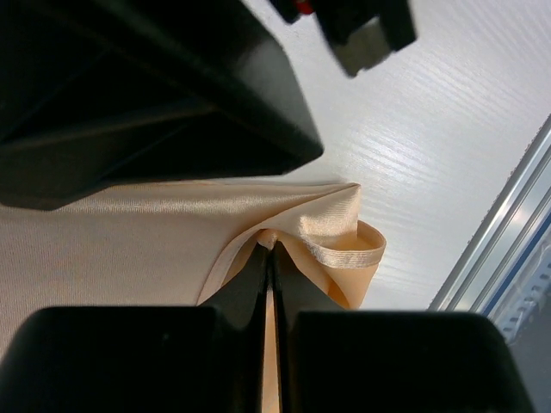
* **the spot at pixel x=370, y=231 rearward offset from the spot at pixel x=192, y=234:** 1.0 inches.
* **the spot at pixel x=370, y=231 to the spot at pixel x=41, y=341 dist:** 6.0 inches.
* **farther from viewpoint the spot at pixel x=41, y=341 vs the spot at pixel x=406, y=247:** The spot at pixel x=406, y=247.
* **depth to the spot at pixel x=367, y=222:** 7.2 inches.
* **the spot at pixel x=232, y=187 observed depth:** 5.5 inches.
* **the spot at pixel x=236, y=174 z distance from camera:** 2.6 inches.
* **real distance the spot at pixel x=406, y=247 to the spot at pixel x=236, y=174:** 6.5 inches.
